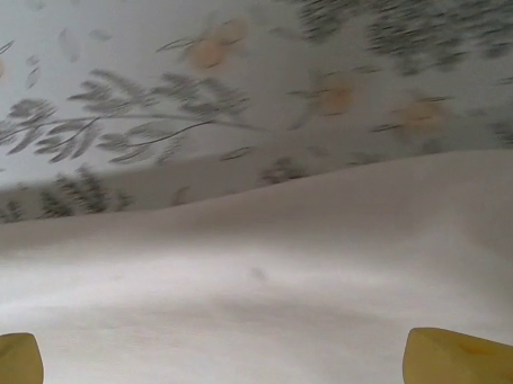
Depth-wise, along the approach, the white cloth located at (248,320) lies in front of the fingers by 5.2 centimetres.
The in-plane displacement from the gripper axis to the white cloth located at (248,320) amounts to 1.0 centimetres to the right and 3.8 centimetres down.
